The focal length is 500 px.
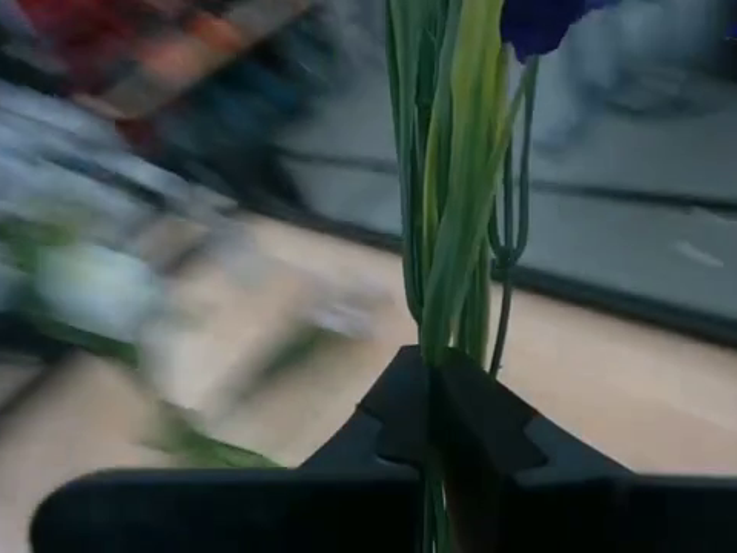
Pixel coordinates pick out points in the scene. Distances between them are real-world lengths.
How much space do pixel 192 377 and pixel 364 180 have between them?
85.33 inches

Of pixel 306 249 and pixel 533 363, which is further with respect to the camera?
pixel 306 249

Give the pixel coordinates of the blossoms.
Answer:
(547, 19)

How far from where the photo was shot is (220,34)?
2.975 metres

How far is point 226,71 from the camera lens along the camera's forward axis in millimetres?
3185

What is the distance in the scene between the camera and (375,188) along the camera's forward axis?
2568mm

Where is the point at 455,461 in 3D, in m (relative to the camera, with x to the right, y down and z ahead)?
(0.014, 0.031, 0.082)

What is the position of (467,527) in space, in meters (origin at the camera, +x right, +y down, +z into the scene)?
(0.015, 0.039, 0.075)

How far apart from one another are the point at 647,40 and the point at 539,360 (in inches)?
99.61

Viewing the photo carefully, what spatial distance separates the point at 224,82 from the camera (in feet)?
10.471

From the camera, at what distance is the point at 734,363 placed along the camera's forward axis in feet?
1.140

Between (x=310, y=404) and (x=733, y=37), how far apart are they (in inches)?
90.71

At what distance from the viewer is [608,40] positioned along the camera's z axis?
2.351m

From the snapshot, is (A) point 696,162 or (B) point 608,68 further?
(B) point 608,68

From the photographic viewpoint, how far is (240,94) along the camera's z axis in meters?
3.271

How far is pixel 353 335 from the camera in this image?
1.768ft

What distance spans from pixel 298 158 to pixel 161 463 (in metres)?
2.683

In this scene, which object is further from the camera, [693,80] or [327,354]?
[693,80]
